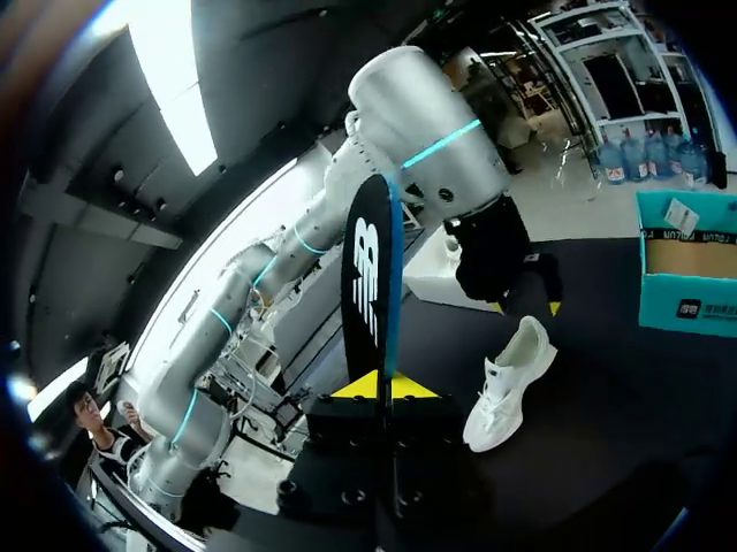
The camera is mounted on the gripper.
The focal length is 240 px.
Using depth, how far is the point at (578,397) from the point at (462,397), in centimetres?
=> Estimated: 28.3 cm.
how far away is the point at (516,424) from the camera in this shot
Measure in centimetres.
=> Estimated at 36.4 cm.
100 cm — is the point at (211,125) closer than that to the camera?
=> no
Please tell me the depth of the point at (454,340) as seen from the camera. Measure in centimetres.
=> It's 68.0 cm away.
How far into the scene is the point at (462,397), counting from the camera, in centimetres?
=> Its depth is about 52.1 cm.
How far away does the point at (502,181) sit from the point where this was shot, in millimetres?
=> About 208 mm.
